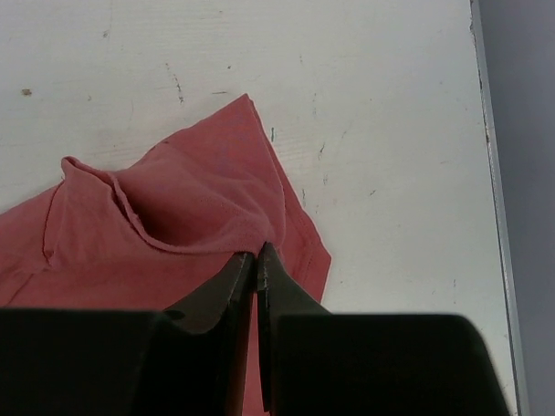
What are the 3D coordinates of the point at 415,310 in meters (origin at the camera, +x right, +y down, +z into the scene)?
(0.130, 0.096, 0.334)

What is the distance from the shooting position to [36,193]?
0.267 meters

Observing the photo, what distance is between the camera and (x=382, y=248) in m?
0.326

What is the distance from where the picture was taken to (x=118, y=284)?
25.7 centimetres

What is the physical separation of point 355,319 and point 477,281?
36.9 centimetres

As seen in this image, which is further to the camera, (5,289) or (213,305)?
(5,289)

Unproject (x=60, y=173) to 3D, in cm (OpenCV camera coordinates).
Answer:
(-16.7, -2.6, 27.0)

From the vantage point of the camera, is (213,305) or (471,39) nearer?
(213,305)

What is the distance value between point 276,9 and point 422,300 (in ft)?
0.953

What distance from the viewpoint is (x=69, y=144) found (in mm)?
271

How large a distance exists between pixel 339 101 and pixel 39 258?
0.875 ft

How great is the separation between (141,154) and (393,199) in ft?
0.726

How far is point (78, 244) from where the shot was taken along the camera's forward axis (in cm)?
24.8

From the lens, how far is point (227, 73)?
293 millimetres

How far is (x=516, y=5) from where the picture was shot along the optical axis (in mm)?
338

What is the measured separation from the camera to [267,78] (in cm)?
30.0

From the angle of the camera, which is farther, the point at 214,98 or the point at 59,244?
the point at 214,98
